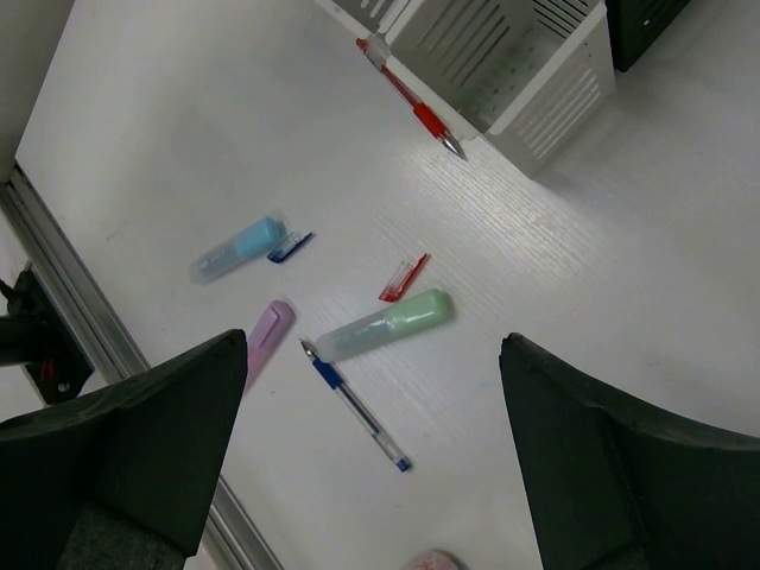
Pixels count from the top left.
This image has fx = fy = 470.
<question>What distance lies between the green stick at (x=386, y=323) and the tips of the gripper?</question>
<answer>From the fingertips, the distance to the green stick at (x=386, y=323) comes to 0.197 meters.</answer>
